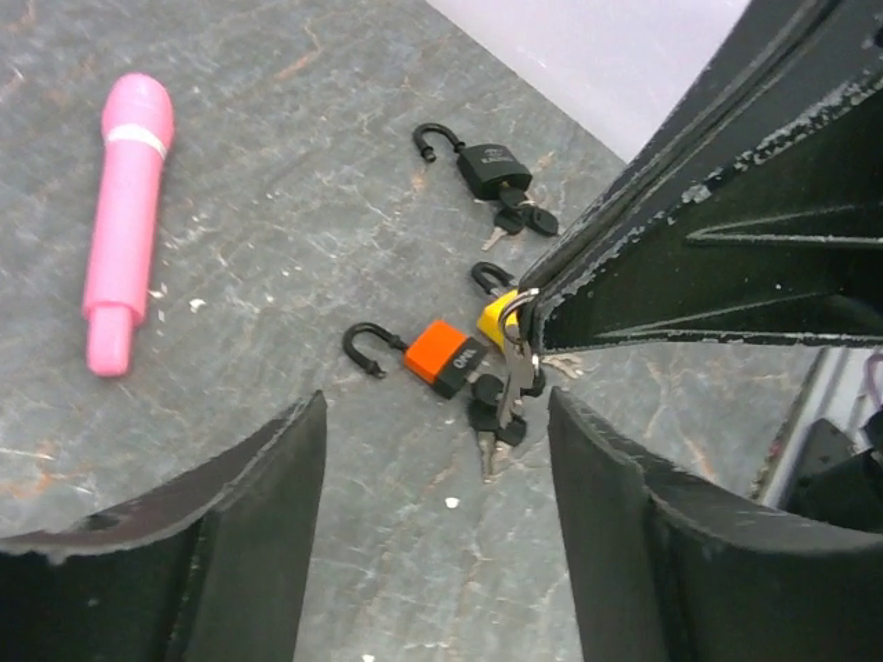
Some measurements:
Robot, how far are your fingertips from the pink marker near (138, 109)? Roughly is fine.
Around 37cm.

I want to know how far the orange padlock near (443, 355) is from the camera. Roughly is fine.
Around 40cm.

Along the approach direction, how far must the gripper still advance to reach the key near (508, 224)? Roughly is fine.
Around 33cm.

Estimate how far the key near (508, 224) sits to the left or right of the gripper tips. Roughly is fine.
Right 6cm.

